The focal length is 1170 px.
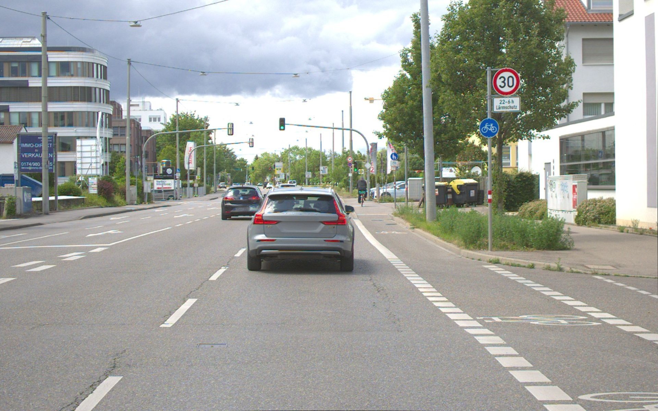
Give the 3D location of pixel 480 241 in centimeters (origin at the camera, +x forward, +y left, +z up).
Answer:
(2614, -342, -89)

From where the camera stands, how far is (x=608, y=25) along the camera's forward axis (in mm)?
58318

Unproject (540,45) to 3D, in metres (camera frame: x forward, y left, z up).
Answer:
(28.50, -5.20, 3.77)

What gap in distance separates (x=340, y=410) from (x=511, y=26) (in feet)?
71.1

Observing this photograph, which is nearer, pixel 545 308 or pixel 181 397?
pixel 181 397

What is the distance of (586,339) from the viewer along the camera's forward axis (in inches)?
452

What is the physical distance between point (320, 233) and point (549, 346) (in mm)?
8530

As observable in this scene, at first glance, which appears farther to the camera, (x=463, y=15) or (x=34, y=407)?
(x=463, y=15)

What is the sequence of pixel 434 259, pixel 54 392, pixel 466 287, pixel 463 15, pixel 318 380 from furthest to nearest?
pixel 463 15
pixel 434 259
pixel 466 287
pixel 318 380
pixel 54 392

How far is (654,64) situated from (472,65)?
6.80 metres

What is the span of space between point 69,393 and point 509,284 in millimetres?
10509

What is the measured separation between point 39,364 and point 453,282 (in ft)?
30.6

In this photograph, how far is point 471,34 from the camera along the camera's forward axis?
28.8m

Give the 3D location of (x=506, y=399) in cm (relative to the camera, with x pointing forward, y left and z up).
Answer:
(841, -128, -141)

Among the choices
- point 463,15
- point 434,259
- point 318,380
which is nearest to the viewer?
point 318,380

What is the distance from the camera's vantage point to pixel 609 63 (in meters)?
58.4

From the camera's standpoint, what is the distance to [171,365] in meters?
9.71

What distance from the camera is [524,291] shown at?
16.6 metres

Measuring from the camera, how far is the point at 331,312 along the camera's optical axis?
1368cm

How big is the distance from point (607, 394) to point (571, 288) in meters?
8.84

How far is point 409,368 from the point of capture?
976 centimetres

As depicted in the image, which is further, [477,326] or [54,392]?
[477,326]

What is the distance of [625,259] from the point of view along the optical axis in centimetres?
2297
